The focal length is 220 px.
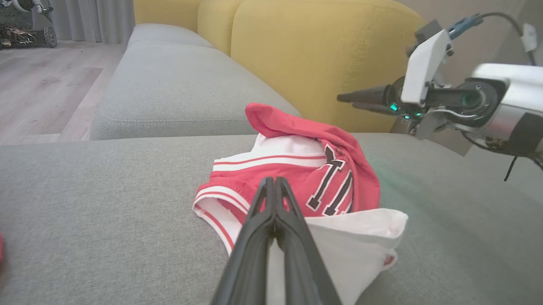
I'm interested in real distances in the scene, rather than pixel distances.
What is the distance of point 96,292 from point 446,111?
34.4 centimetres

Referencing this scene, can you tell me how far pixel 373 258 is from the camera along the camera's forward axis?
0.442ft

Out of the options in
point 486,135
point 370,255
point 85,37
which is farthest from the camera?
point 85,37

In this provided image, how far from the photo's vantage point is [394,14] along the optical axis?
0.561m

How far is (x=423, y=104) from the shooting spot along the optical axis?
8.91 inches

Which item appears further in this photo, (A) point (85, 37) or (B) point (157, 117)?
(A) point (85, 37)

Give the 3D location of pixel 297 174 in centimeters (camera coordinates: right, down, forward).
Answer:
(2.9, 2.5, 24.6)

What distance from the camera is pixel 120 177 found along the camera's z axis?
251 mm

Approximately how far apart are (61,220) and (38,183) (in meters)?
0.076

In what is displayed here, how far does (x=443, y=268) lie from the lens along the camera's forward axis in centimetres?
21.3

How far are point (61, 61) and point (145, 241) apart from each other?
2583 millimetres

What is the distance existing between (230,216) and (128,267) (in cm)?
9.2

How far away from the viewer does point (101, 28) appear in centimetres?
276.1

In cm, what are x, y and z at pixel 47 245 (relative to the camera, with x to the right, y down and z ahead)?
(-18.5, 7.7, 16.6)

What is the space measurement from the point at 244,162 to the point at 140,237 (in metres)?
0.129

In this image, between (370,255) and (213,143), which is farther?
(213,143)

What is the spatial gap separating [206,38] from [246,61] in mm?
1009

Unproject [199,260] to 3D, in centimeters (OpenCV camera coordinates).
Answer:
(-6.1, 9.1, 17.8)

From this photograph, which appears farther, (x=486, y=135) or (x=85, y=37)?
(x=85, y=37)

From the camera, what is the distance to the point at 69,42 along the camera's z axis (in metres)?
2.544

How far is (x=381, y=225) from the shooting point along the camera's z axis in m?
0.139

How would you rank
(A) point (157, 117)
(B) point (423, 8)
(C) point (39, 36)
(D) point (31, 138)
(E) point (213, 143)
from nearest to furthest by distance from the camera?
(E) point (213, 143), (A) point (157, 117), (B) point (423, 8), (D) point (31, 138), (C) point (39, 36)

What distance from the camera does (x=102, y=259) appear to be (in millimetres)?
165
